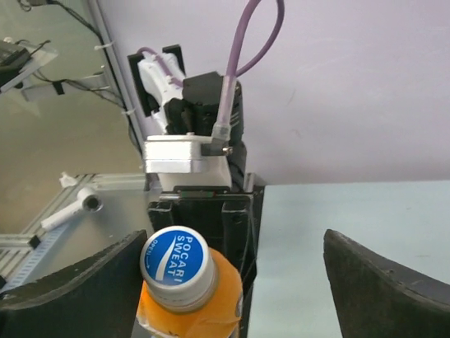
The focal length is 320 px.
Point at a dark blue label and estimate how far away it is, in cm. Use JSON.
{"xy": [174, 255], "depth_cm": 14.1}
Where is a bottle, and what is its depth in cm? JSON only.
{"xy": [191, 302], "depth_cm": 14.7}
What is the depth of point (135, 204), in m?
0.86
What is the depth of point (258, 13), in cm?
66.4
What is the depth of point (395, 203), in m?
0.73
